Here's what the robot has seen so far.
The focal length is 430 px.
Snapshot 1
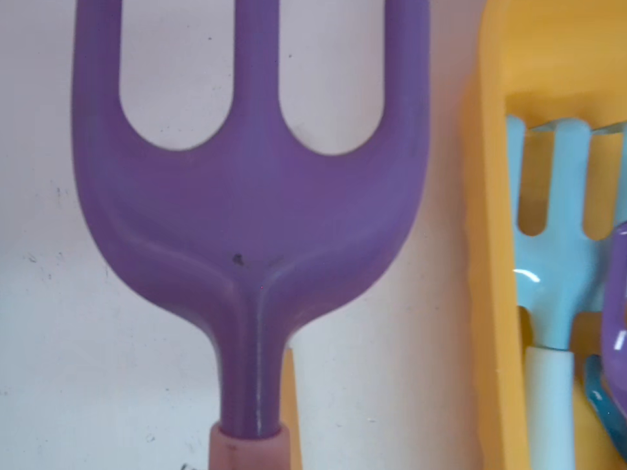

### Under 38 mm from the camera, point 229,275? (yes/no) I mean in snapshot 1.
No.

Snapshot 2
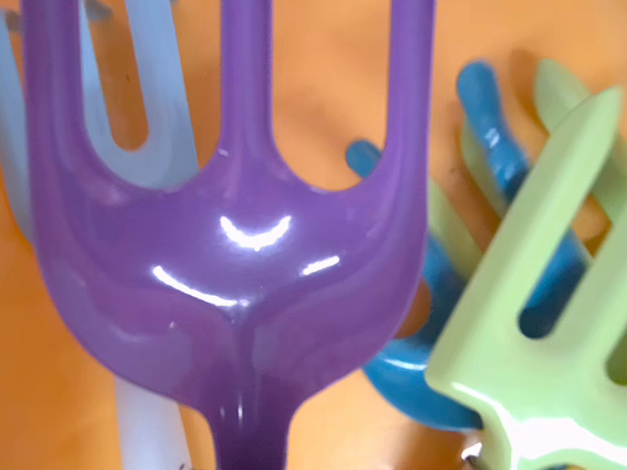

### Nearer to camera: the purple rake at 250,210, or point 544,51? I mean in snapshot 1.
purple rake at 250,210

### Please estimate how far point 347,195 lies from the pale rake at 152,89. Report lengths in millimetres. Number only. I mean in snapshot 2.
82

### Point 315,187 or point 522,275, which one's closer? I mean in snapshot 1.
point 315,187

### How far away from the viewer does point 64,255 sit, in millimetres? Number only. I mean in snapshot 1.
224

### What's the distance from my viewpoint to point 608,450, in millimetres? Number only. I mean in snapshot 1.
220

